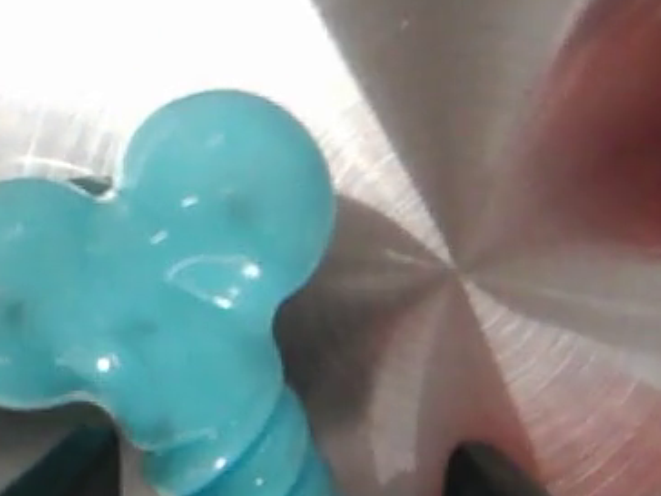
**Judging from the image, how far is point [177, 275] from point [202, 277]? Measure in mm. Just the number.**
3

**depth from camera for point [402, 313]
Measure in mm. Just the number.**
149

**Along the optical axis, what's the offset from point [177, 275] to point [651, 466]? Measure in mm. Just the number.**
49

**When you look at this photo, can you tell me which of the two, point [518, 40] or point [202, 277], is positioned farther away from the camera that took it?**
point [518, 40]

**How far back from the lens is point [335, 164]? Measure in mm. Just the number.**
141

